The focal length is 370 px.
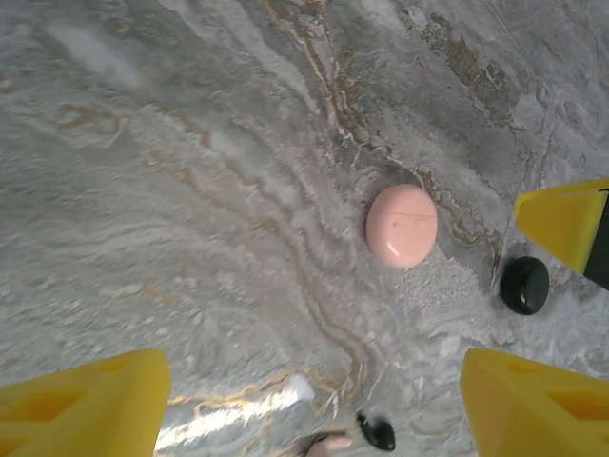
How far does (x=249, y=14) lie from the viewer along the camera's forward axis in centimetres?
17.2

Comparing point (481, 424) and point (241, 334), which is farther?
point (241, 334)

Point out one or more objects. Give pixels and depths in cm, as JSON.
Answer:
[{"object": "disc", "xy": [402, 226], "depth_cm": 20.7}, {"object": "case", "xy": [524, 285], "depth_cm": 29.6}]

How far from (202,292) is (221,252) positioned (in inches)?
0.78

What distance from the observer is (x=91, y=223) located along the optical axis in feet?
0.467

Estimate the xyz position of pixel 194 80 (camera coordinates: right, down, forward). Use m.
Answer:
(-0.049, -0.064, 0.160)

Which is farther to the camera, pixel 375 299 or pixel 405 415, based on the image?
pixel 405 415

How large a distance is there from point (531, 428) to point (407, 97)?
0.683ft

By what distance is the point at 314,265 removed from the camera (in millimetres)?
202

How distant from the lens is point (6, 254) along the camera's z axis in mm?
128

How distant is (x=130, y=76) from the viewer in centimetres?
14.6

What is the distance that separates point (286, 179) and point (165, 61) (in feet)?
0.245

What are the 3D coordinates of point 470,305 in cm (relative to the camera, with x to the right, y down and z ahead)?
(12.5, 5.9, 28.7)

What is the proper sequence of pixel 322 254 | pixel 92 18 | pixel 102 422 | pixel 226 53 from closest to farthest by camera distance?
pixel 102 422
pixel 92 18
pixel 226 53
pixel 322 254

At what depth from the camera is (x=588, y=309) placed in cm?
41.8

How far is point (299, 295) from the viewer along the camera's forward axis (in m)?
0.198

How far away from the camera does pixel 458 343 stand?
28.1cm

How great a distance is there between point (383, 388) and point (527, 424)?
19.0 cm
